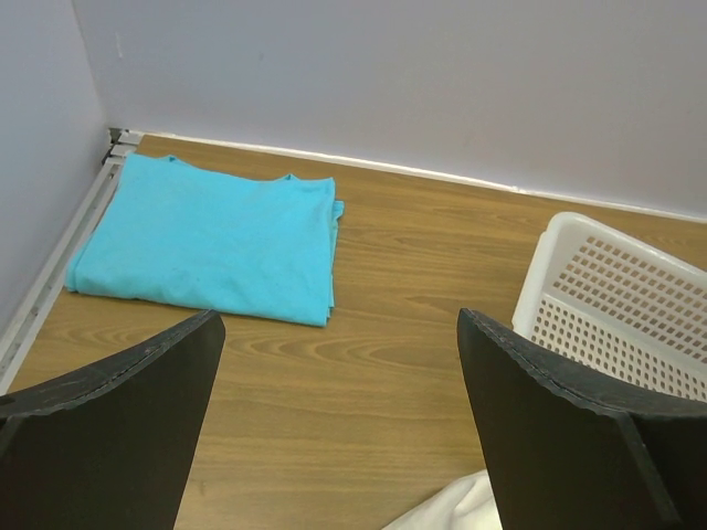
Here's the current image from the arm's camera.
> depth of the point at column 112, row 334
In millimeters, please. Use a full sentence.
The range from the camera to the point at column 112, row 334 is 402 millimeters.
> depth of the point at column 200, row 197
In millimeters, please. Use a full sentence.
The range from the camera to the point at column 200, row 197 is 509 millimeters.
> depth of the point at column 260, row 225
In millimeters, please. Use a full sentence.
The range from the camera to the point at column 260, row 225 is 501 millimeters.
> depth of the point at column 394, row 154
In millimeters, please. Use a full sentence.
The range from the camera to the point at column 394, row 154 is 650 millimeters.
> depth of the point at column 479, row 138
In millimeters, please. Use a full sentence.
The range from the camera to the point at column 479, row 138 is 632 millimeters.
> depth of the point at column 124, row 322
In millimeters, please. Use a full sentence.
The range from the camera to the point at column 124, row 322 is 412 millimeters.
